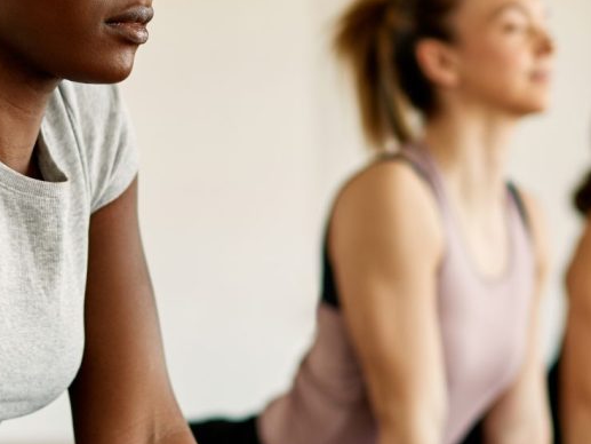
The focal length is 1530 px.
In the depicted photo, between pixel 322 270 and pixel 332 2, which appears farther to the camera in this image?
pixel 332 2

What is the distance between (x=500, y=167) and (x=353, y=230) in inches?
10.0

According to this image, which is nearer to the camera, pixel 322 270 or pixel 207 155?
pixel 322 270

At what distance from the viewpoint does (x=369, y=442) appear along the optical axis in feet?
6.39

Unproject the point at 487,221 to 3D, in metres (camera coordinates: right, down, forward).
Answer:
(0.24, 0.00, 1.93)

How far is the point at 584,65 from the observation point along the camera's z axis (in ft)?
17.0

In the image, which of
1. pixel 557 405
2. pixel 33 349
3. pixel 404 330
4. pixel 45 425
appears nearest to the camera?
pixel 33 349

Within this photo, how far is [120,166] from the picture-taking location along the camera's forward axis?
1.14 meters

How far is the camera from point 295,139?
4.71 metres

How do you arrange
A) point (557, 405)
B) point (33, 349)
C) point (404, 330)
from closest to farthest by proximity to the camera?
point (33, 349) < point (404, 330) < point (557, 405)

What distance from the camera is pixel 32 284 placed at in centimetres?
104

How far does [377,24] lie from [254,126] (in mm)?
2585

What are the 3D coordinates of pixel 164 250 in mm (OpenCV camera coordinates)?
(-387, 82, 4502)

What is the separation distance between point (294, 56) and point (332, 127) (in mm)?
303

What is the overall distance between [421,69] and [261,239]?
8.89 ft

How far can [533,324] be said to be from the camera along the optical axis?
6.47 feet

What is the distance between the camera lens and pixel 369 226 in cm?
179

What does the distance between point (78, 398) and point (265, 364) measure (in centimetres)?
354

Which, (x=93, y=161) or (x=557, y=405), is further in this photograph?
(x=557, y=405)

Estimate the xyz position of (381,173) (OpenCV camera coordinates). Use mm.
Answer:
(102, -58, 1818)

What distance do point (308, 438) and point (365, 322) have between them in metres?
0.25

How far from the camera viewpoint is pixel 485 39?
1911mm

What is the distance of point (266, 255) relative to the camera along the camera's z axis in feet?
15.3
